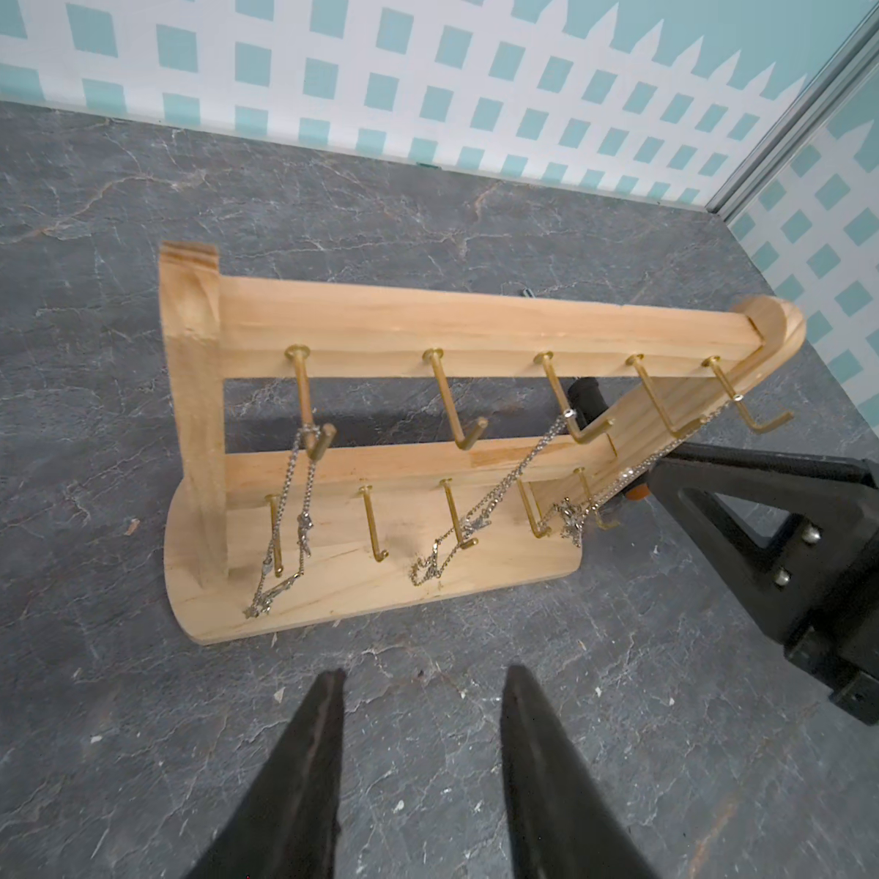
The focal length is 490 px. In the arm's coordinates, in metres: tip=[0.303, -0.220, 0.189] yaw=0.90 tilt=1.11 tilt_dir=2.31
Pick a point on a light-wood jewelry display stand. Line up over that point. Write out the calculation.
Light-wood jewelry display stand: pixel (235, 321)
Spot straight below the gripper: (306, 757)
Error right in the picture ~ -0.049 m
Error up in the picture ~ 0.073 m
Picture right, in the arm's axes = (cos(yaw), sin(yaw)) = (cos(0.90), sin(0.90)) = (0.622, 0.783)
Picture up, in the arm's axes = (-sin(yaw), cos(yaw)) = (-0.783, 0.622)
Move = error right * picture right + error up * picture up = -0.049 * (0.622, 0.783) + 0.073 * (-0.783, 0.622) = (-0.088, 0.007) m
Goal = tip + move = (0.303, -0.220) + (-0.088, 0.007) = (0.215, -0.213) m
Length of the move = sqrt((-0.088)**2 + 0.007**2) = 0.088 m
Lined up before the move (within 0.02 m)? 0.088 >= 0.02, so no
